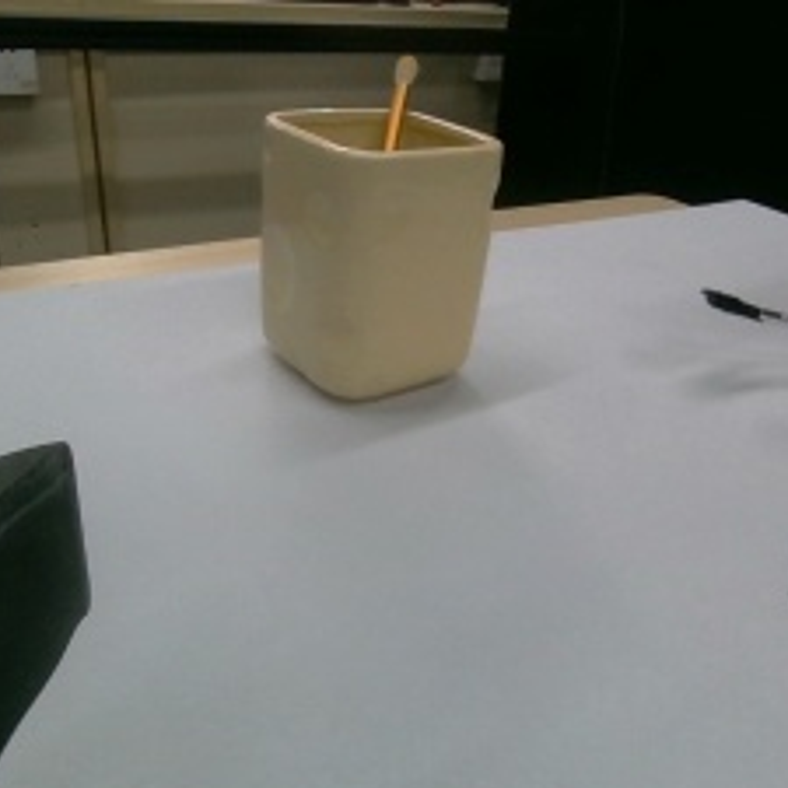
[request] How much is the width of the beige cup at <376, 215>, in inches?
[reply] approximately 3.8 inches
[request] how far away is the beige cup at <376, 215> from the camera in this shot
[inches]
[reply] approximately 11.4 inches
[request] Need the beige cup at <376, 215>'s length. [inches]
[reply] approximately 5.3 inches
